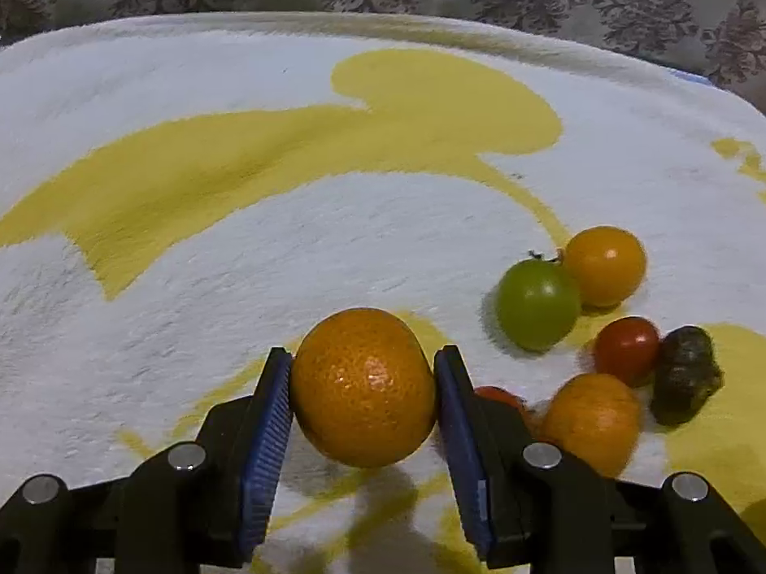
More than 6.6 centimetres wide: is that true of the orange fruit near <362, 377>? nope
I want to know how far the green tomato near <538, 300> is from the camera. roughly 18 centimetres
